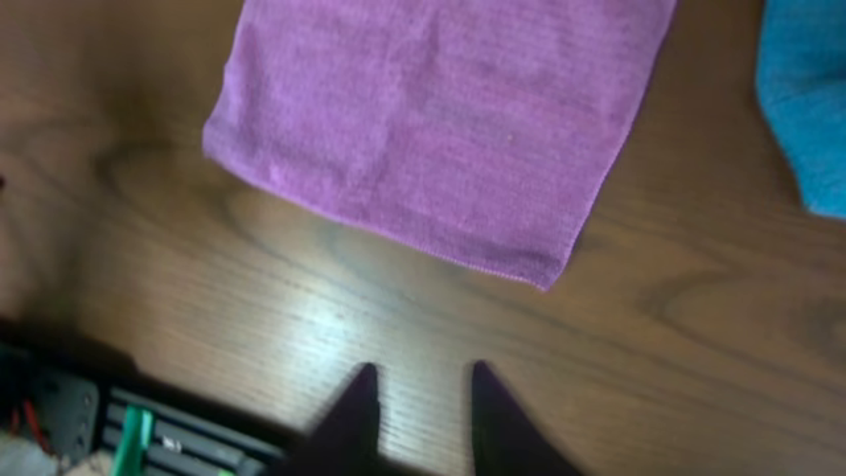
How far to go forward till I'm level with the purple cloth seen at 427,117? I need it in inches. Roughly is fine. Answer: Approx. 9 in.
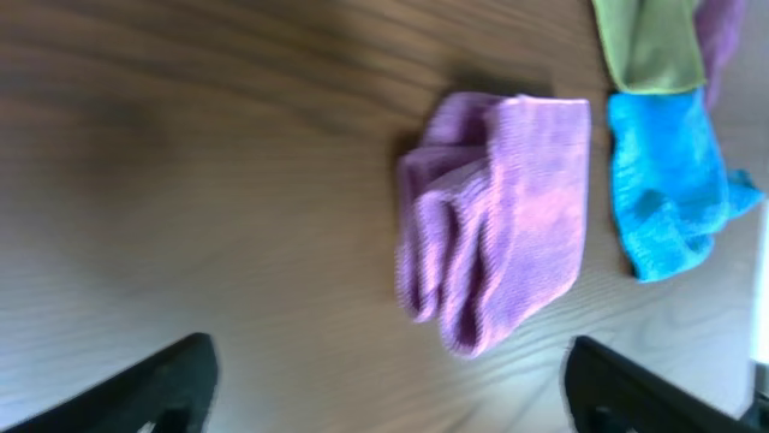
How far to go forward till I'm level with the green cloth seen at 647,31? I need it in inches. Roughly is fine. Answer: Approx. 12 in.
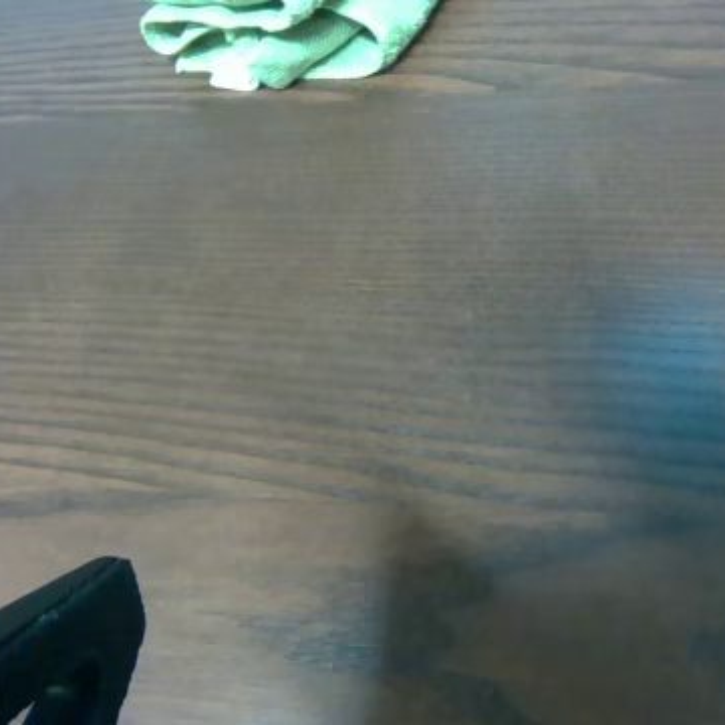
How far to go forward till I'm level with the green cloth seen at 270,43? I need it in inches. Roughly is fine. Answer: Approx. 10 in.
